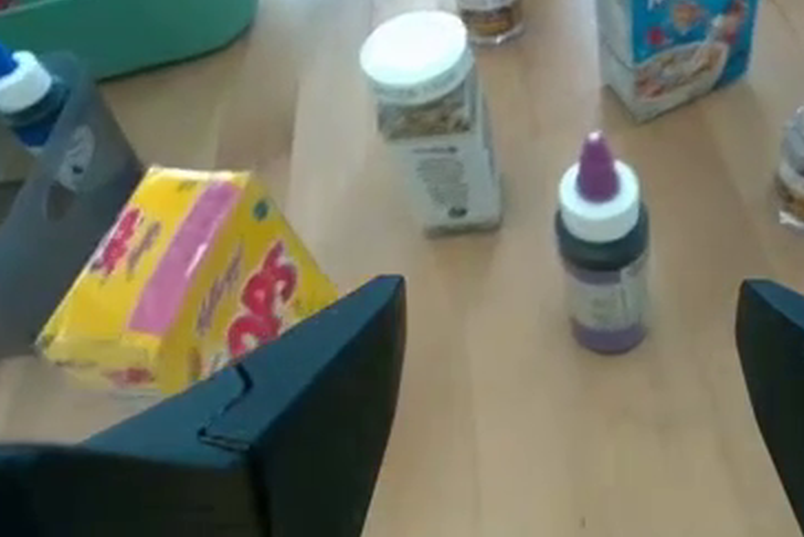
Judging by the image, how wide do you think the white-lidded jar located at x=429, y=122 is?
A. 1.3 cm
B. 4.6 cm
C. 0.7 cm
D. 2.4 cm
B
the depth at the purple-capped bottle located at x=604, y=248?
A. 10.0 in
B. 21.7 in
A
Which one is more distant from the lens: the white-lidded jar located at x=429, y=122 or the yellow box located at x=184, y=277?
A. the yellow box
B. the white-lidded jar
B
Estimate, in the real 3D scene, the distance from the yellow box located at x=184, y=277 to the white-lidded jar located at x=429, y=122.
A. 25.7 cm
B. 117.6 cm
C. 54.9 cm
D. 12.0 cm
D
